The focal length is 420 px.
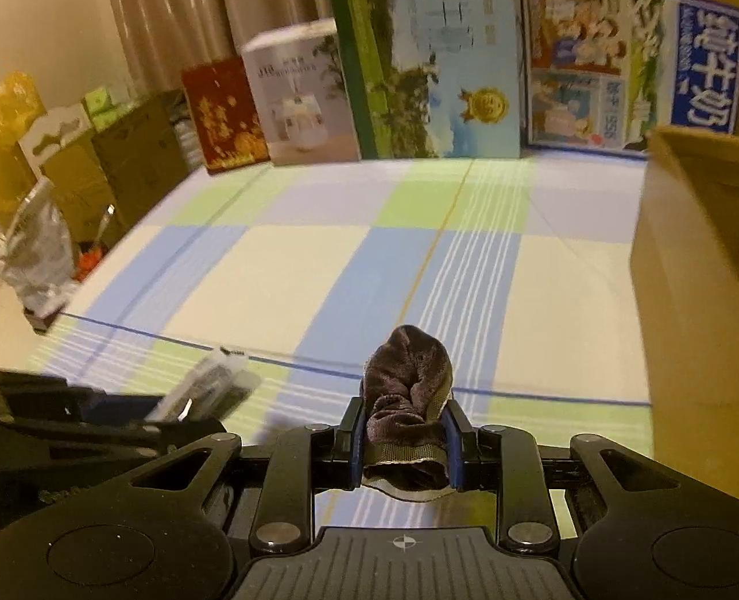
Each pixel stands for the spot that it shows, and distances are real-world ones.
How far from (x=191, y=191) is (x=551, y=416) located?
0.567 m

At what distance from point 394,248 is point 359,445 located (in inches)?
11.74

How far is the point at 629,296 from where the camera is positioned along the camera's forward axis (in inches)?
11.50

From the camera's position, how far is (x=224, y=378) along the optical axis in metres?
0.205

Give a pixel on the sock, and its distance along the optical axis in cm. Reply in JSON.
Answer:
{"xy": [407, 414], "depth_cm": 12.4}

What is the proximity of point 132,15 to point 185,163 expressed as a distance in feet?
2.748

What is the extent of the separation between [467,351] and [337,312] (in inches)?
4.30

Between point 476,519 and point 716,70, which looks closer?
point 476,519

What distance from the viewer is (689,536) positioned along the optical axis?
0.145 feet

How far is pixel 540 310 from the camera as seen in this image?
0.302 metres

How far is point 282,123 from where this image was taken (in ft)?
1.741

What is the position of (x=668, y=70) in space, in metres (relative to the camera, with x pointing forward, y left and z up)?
(0.353, -0.336, 0.270)

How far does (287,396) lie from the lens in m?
0.290

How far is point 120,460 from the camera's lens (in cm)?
11.3

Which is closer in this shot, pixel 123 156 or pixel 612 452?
pixel 612 452

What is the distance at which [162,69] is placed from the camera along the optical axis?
1.522 m

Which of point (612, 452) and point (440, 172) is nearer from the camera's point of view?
point (612, 452)

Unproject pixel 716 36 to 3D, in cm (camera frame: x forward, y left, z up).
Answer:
(29.3, -38.1, 30.3)
